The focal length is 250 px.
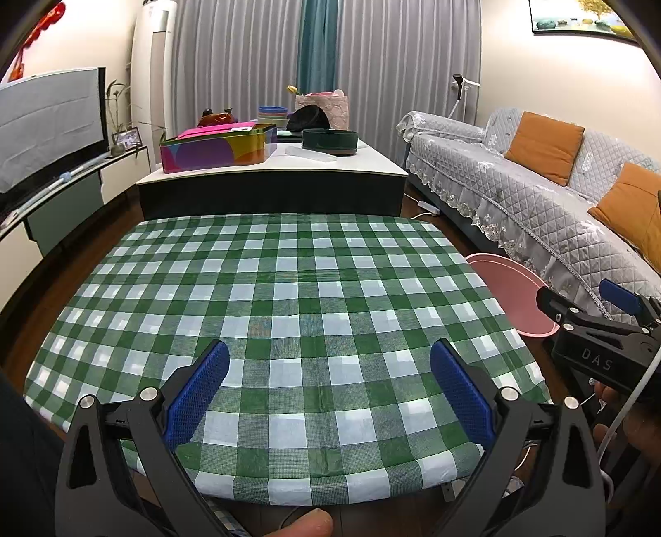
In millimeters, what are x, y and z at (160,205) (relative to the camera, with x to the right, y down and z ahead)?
(-377, -141, 460)

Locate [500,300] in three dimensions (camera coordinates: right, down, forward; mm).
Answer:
(415, 76, 521)

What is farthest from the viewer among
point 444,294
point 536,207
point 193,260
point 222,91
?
point 222,91

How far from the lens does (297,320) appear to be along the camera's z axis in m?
0.284

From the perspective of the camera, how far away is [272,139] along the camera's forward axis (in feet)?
1.853

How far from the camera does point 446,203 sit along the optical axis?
120.0cm

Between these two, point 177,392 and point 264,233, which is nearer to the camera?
point 177,392

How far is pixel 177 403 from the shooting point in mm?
63

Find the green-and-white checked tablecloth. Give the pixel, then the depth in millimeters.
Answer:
[288, 298], 313 millimeters

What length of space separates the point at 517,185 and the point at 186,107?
8.297 ft

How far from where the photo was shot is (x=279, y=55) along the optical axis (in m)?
1.560

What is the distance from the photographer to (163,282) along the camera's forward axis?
31.6 cm

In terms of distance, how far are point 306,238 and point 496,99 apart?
7.663 feet

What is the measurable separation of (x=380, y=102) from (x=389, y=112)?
0.131m

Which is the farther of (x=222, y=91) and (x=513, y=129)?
(x=222, y=91)

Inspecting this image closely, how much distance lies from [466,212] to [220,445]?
1195mm

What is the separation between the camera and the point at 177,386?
70 millimetres

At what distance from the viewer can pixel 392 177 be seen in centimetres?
47.1
